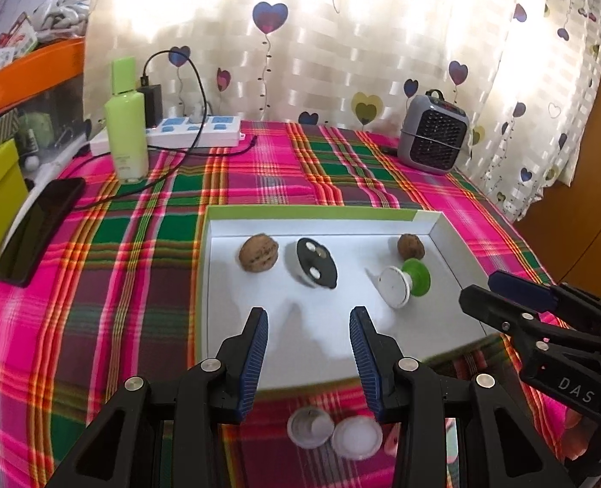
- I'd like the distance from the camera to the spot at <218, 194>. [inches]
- 10.8 in
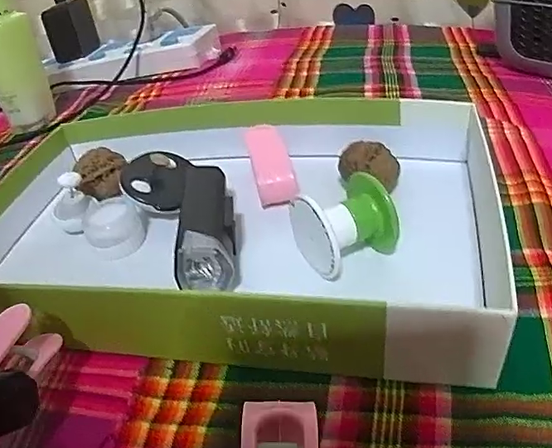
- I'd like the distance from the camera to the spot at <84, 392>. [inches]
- 6.7 in
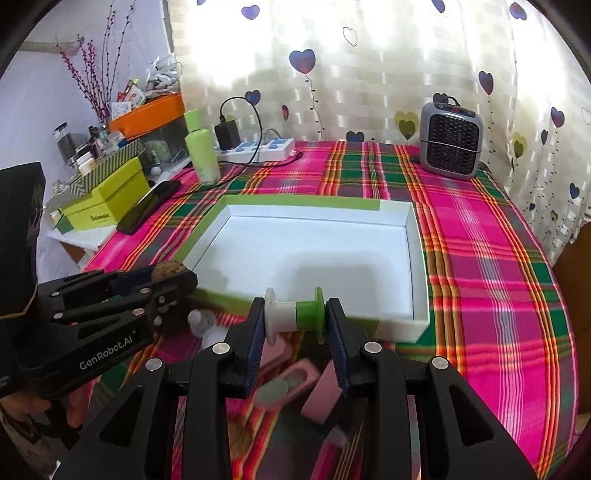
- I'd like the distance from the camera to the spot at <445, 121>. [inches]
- 10.4 in
